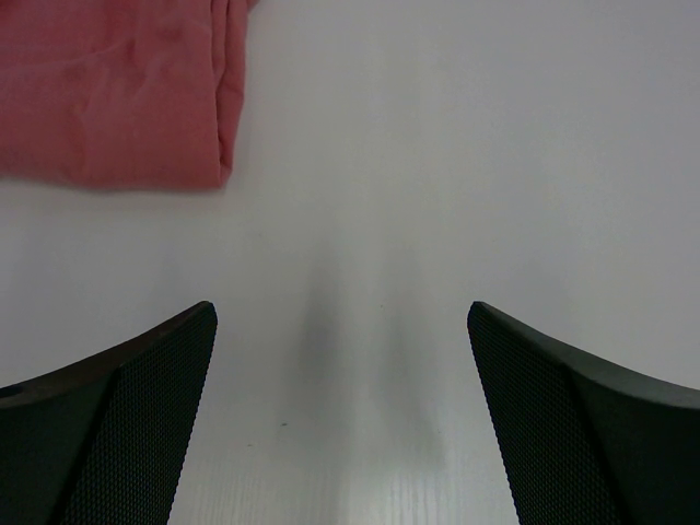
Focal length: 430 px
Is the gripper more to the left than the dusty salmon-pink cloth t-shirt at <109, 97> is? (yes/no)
No
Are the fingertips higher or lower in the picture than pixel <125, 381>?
Higher
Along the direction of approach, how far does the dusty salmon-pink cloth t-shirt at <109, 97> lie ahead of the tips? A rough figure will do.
15cm
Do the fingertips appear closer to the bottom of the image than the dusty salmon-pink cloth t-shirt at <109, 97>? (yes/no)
Yes
